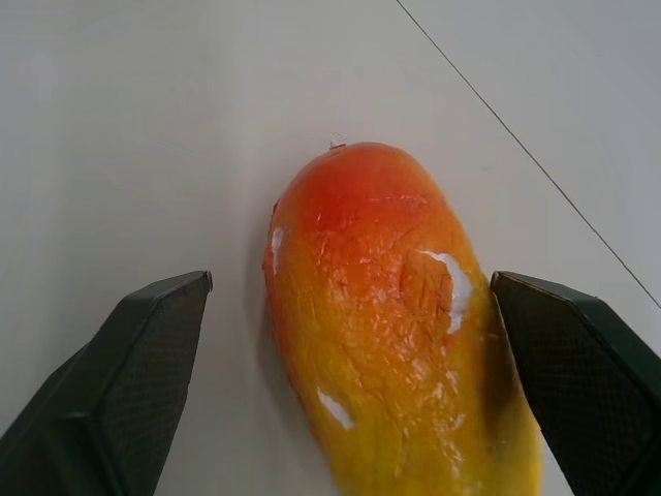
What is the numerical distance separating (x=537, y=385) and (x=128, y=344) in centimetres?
7.4

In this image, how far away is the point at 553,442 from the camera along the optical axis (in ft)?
0.24

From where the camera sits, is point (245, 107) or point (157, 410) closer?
point (157, 410)

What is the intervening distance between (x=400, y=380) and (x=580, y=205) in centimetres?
14.0

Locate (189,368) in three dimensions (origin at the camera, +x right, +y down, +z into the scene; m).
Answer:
(-0.028, 0.025, 0.085)

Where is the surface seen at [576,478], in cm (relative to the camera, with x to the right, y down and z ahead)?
(4.3, 4.0, 6.9)

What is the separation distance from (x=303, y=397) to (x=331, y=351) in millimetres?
12

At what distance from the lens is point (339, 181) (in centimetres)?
9.0

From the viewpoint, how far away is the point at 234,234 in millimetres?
133

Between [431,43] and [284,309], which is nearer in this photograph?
[284,309]

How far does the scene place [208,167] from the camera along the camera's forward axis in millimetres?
141

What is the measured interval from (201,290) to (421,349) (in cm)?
4.9

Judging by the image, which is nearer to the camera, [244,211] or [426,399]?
[426,399]

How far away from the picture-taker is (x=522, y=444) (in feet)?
0.27

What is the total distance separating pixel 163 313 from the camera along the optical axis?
0.236 feet

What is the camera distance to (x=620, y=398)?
0.197 feet

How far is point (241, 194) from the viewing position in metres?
0.14

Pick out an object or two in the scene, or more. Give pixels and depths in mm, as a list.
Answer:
- mango (394, 330): 76 mm
